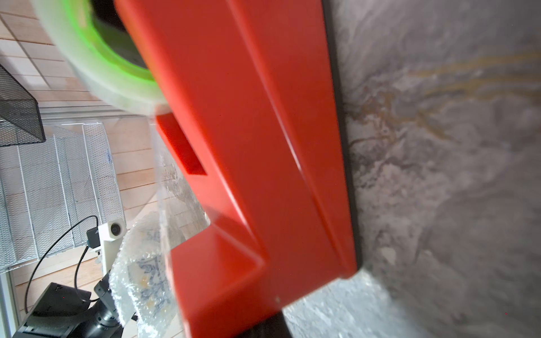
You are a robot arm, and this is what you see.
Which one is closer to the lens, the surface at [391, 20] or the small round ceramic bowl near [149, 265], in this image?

The surface at [391, 20]

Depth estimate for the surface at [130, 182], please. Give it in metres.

About 0.680 metres

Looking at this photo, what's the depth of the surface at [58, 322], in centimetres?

About 27.4 centimetres

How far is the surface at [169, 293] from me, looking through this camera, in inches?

About 9.0 inches

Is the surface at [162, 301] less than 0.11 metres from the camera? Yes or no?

No

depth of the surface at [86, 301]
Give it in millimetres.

About 298 millimetres

